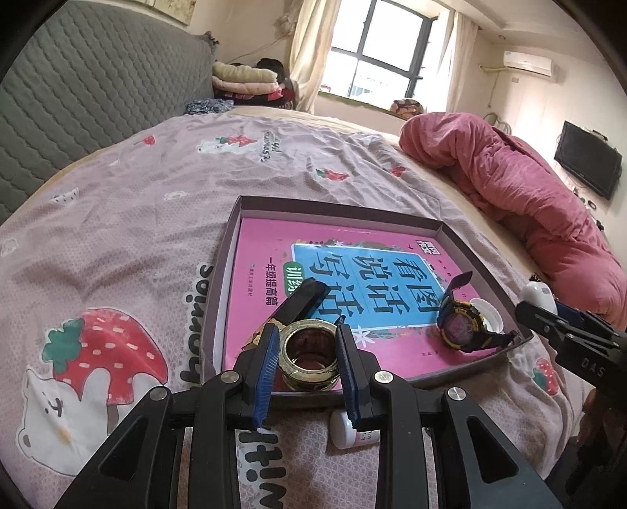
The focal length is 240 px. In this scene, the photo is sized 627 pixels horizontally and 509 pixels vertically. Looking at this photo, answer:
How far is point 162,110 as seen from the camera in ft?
2.390

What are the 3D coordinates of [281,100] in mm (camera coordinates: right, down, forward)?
(-214, -1306, 1543)

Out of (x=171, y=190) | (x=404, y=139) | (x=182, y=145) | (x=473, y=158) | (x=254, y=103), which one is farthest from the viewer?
(x=254, y=103)

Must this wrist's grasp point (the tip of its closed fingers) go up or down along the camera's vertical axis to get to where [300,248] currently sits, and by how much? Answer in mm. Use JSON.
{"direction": "up", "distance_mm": 56}

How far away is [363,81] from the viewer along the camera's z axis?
262.1cm

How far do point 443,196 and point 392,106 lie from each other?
102.98 inches

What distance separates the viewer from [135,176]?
0.309 m

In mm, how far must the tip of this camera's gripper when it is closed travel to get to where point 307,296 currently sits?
48

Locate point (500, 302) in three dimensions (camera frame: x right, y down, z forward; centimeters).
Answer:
(22.7, 4.1, 21.9)

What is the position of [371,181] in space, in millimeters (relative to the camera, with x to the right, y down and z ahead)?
(136, -191, 497)

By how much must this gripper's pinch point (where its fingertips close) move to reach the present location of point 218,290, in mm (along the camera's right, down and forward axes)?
(-66, -19, 36)

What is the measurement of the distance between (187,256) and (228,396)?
0.180 m

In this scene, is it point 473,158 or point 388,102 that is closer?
point 473,158

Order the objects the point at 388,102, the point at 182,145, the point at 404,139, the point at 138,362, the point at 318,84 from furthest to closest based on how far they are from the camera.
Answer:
1. the point at 388,102
2. the point at 318,84
3. the point at 404,139
4. the point at 182,145
5. the point at 138,362

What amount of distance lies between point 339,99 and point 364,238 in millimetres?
2797

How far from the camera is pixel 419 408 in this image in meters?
0.062

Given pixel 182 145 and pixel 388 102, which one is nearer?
pixel 182 145

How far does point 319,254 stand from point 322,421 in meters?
0.167

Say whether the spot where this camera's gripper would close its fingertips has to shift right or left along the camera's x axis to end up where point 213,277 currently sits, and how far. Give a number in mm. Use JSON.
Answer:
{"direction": "left", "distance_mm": 67}

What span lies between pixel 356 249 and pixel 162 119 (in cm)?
104.1

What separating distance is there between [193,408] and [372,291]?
0.620ft

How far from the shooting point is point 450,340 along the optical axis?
7.01 inches

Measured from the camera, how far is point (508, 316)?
0.205 metres

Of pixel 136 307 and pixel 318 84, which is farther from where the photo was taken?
pixel 318 84

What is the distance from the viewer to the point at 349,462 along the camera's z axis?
0.112 m

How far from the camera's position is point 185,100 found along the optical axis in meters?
0.905

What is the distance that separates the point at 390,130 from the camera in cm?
253.6
